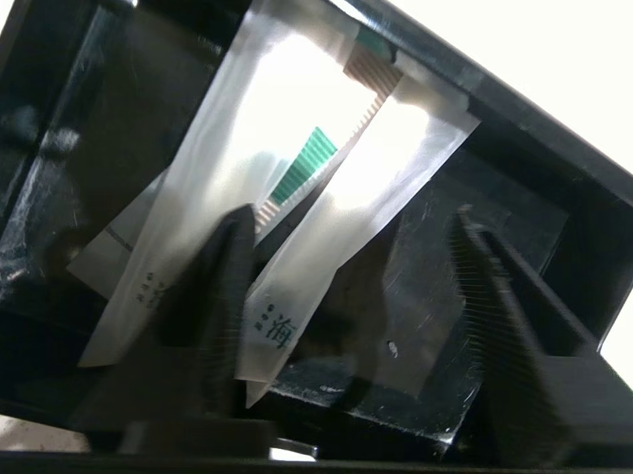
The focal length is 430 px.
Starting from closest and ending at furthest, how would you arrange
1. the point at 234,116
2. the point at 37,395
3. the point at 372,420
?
the point at 37,395, the point at 234,116, the point at 372,420

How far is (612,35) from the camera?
12.9 cm

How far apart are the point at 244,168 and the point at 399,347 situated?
100 millimetres

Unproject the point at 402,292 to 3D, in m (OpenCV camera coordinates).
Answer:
(0.036, 0.023, 0.178)

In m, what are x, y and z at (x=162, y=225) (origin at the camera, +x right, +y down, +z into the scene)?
(-0.046, -0.003, 0.130)

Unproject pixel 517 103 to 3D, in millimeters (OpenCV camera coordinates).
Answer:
(54, -36, 116)

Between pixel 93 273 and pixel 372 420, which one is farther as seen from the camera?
pixel 372 420

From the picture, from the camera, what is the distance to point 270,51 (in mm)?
138

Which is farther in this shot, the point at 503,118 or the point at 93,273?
the point at 93,273

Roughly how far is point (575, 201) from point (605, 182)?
5.1 centimetres

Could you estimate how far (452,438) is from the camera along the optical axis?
0.188 m

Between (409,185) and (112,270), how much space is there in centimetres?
10.5

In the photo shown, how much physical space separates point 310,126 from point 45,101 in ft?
0.265

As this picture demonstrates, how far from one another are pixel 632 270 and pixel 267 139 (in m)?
0.141

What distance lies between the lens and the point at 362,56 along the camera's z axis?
15.2 centimetres

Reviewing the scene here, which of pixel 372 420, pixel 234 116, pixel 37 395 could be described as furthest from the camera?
pixel 372 420

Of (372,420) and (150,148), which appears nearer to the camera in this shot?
(150,148)

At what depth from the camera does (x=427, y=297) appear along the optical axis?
0.594ft

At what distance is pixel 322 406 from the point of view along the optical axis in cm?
17.1

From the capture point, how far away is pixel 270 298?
0.142 metres

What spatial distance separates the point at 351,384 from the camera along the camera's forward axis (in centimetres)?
17.5

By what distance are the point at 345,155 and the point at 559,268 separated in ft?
0.347

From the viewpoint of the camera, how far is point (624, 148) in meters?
0.135
